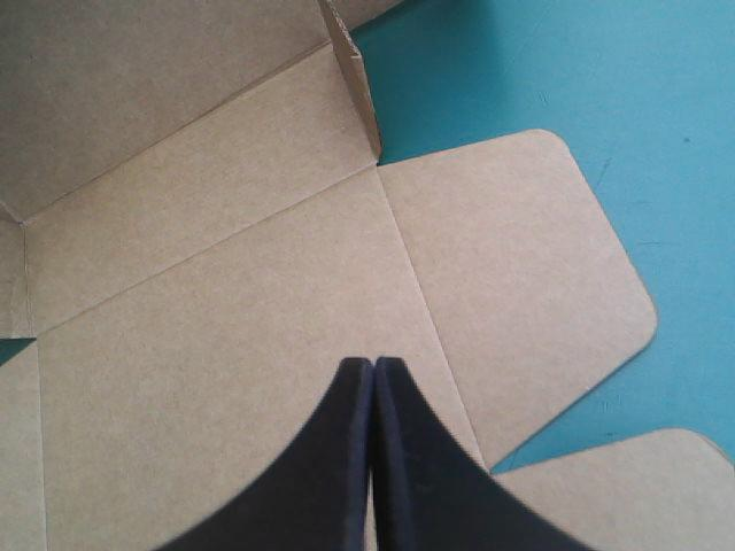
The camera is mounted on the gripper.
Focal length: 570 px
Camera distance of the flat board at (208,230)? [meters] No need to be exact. about 0.37 meters
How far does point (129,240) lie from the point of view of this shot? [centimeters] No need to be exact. about 40 centimeters
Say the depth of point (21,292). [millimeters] about 417 millimeters
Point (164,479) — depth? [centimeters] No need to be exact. about 33 centimeters
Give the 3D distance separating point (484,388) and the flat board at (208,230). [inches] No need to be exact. about 8 inches
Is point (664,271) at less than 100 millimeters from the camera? no
